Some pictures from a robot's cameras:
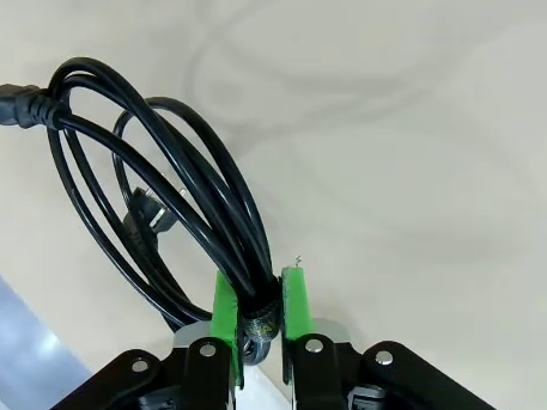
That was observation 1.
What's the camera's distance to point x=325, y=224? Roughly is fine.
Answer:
13 inches
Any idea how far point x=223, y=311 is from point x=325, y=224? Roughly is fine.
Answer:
8 inches
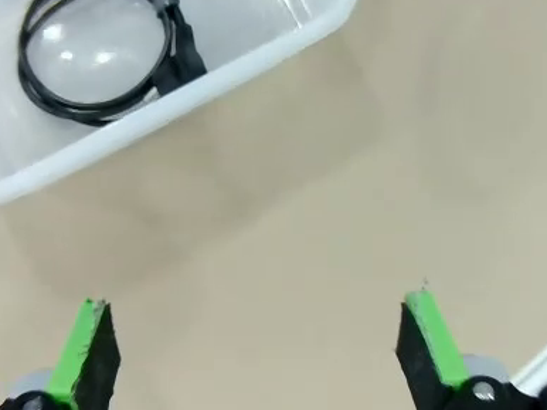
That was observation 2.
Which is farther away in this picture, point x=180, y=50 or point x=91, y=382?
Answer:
Point x=180, y=50
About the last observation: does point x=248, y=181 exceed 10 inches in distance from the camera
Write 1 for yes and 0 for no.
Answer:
1
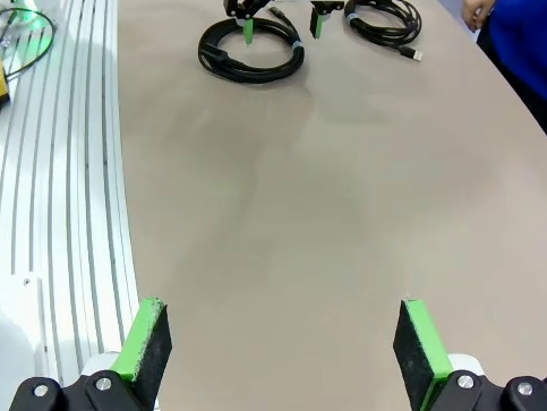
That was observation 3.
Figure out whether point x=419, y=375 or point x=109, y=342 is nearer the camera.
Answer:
Point x=419, y=375
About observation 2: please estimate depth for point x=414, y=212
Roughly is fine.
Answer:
18 inches
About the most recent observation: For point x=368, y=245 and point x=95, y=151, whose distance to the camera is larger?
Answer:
Point x=95, y=151
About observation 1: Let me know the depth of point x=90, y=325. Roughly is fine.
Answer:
17 inches
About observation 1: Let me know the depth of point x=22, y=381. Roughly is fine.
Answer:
91 inches
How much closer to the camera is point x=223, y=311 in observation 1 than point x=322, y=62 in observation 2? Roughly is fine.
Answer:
13 inches
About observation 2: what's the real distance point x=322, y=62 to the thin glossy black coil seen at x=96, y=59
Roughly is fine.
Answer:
8 inches
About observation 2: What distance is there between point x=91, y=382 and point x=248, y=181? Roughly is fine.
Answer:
13 inches
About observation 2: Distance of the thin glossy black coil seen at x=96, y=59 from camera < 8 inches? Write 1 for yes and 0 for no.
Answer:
0
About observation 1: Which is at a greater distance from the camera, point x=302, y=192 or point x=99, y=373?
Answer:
Point x=302, y=192
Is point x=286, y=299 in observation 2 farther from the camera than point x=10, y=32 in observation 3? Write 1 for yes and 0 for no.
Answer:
0
